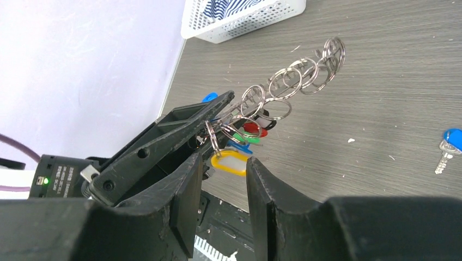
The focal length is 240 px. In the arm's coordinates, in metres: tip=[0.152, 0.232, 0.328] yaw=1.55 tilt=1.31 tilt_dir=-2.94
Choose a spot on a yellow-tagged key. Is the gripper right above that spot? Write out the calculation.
Yellow-tagged key: pixel (231, 162)
Where the gripper would land: (347, 197)
Gap right in the image ≈ -0.016 m
Gap up in the image ≈ 0.008 m
Image right, in the arm's axes = (cos(yaw), sin(yaw)) = (cos(1.55), sin(1.55)) = (0.021, 1.000)
Image up, in the arm's axes = (-sin(yaw), cos(yaw)) = (-1.000, 0.021)
Move = gap right × image right + gap up × image up = -0.016 × (0.021, 1.000) + 0.008 × (-1.000, 0.021) = (-0.008, -0.016) m
New position = tip + move = (0.152, 0.232) + (-0.008, -0.016) = (0.144, 0.216) m
Distance to move = √((-0.008)² + (-0.016)²) = 0.018 m
Lined up (within 0.02 m)? 0.018 < 0.02, so yes
